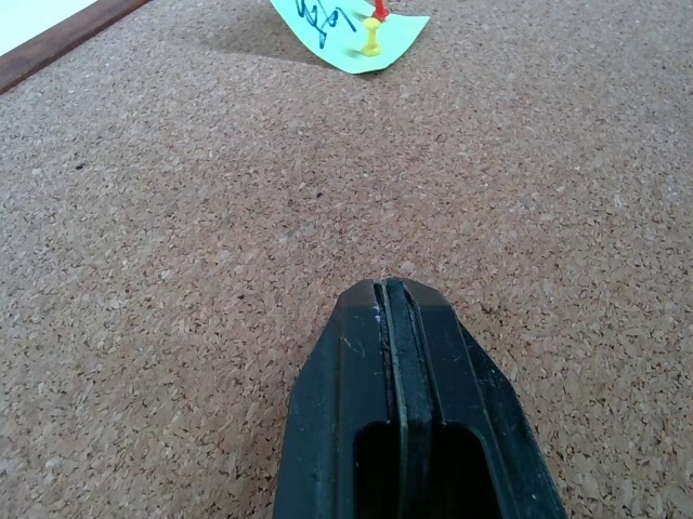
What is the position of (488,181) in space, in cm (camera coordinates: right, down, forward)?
(4.5, -2.5, 13.3)

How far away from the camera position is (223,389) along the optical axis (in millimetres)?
96

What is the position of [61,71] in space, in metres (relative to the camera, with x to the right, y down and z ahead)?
(-0.114, -0.077, 0.169)

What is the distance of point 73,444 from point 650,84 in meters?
0.220

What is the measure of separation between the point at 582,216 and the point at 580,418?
61 millimetres

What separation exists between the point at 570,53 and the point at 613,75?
0.020 meters

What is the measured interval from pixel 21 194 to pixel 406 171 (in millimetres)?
121

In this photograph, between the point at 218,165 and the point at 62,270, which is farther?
the point at 218,165

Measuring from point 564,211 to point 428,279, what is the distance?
0.163ft

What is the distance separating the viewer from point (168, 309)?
108mm

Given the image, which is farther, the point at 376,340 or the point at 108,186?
the point at 108,186

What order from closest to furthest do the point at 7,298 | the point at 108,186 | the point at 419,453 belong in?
the point at 419,453
the point at 7,298
the point at 108,186

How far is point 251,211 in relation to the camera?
12.6 cm

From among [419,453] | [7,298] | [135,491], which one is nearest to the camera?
[419,453]

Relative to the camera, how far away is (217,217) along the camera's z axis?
0.410 ft

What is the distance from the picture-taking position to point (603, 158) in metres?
0.139

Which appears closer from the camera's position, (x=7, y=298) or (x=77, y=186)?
(x=7, y=298)

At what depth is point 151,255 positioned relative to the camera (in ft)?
0.384

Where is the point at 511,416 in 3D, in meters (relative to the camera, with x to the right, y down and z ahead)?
(0.024, 0.023, 0.062)

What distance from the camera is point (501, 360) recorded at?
0.099 metres

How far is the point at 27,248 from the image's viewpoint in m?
0.119

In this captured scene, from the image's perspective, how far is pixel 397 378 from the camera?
6.4cm

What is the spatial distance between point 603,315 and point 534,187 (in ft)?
0.148
